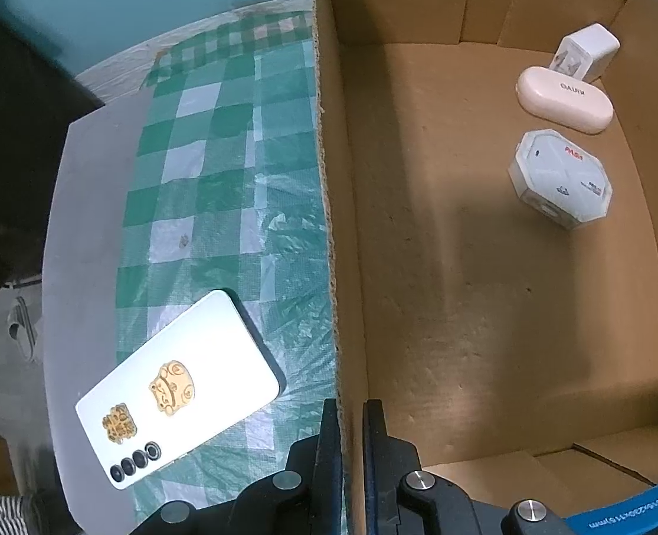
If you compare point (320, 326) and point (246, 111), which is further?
point (246, 111)

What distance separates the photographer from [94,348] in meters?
0.235

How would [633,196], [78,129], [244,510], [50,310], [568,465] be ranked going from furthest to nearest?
[78,129]
[50,310]
[633,196]
[568,465]
[244,510]

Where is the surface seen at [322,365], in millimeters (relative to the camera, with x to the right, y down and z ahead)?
(-4, 57, 207)

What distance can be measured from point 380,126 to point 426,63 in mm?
74

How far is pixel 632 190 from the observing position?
19.9 centimetres

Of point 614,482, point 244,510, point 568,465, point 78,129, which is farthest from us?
point 78,129

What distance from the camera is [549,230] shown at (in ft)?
0.667

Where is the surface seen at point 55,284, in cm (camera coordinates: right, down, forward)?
(-24.2, 0.5, 25.4)

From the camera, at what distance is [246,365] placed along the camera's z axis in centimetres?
21.1

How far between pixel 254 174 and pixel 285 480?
207mm

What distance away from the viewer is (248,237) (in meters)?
0.232

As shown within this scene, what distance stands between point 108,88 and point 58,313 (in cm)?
96.1

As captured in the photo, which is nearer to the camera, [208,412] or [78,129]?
[208,412]

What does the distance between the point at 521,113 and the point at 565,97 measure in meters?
0.037

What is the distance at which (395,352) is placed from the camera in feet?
0.660

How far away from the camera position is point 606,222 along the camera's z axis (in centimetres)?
19.8

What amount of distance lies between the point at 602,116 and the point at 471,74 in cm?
10.4

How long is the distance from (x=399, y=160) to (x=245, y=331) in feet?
0.478

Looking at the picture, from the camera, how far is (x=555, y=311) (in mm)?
192

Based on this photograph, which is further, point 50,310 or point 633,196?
point 50,310

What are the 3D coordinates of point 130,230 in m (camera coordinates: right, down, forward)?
(-0.152, -0.032, 0.250)

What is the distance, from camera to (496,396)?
0.187m
